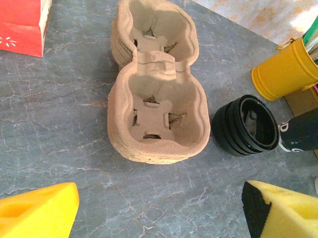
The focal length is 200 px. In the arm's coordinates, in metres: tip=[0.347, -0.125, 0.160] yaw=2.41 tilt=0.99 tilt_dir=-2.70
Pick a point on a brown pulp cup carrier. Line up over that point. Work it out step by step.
Brown pulp cup carrier: at (156, 119)
Going straight down, the gripper lands at: (92, 201)
Error right in the picture ≈ 0.057 m
Error up in the picture ≈ 0.093 m
Picture right, in the arm's axes = (cos(yaw), sin(yaw)) = (cos(2.41), sin(2.41)) = (-0.744, 0.668)
Picture up, in the arm's axes = (-sin(yaw), cos(yaw)) = (-0.668, -0.744)
Move = error right · picture right + error up · picture up = 0.057 · (-0.744, 0.668) + 0.093 · (-0.668, -0.744) = (-0.105, -0.031) m
Goal = tip + move = (0.347, -0.125) + (-0.105, -0.031) = (0.242, -0.156) m
Length of the move = √((-0.105)² + (-0.031)²) = 0.109 m
Lined up before the move (within 0.02 m)? 0.109 ≥ 0.02, so no
